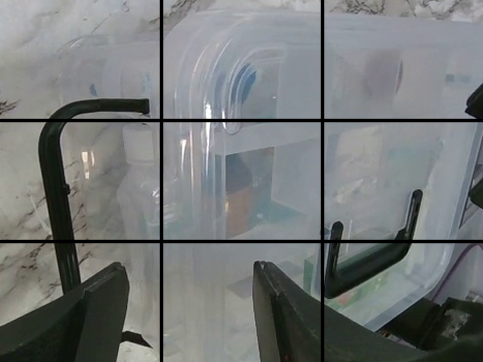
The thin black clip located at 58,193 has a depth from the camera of 15cm.
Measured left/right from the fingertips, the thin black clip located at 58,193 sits 5cm left.
